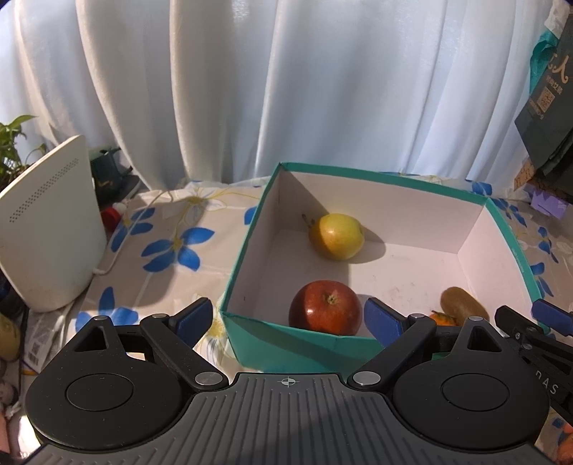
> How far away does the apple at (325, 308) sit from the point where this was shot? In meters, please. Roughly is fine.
Somewhere near 0.23 m.
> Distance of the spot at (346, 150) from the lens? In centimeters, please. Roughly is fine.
The depth is 49 cm.
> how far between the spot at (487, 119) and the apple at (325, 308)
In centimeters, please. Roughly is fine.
My estimate is 54 cm.
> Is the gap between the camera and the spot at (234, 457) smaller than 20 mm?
no
